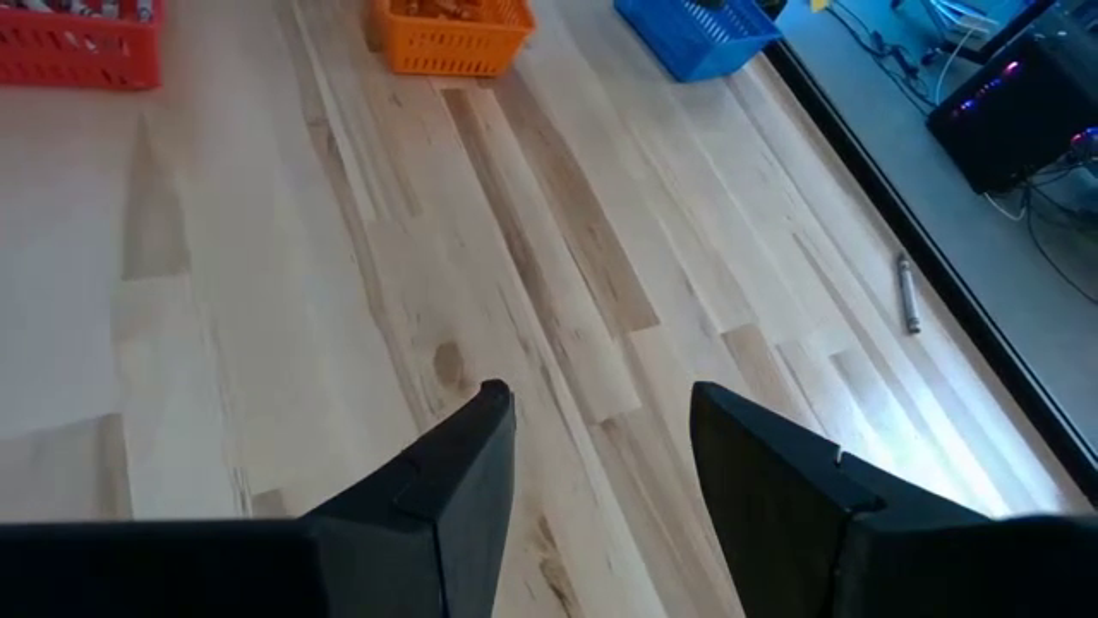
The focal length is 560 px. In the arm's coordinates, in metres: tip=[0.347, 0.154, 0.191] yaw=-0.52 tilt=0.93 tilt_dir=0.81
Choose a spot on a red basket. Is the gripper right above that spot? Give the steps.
Red basket: pixel (62, 50)
Where the gripper would land: (459, 542)
Offset right in the image ~ -0.243 m
Offset up in the image ~ 0.232 m
Image right, in the arm's axes = (cos(yaw), sin(yaw)) = (cos(-0.52), sin(-0.52)) = (0.868, -0.497)
Image up, in the arm's axes = (-sin(yaw), cos(yaw)) = (0.497, 0.868)
Move = offset right * image right + offset up * image up = -0.243 * (0.868, -0.497) + 0.232 * (0.497, 0.868) = (-0.096, 0.322) m
Target = tip + move = (0.347, 0.154) + (-0.096, 0.322) = (0.251, 0.476) m
Length of the move = sqrt((-0.096)**2 + 0.322**2) = 0.336 m
Lined up (within 0.02 m)? 0.336 >= 0.02, so no
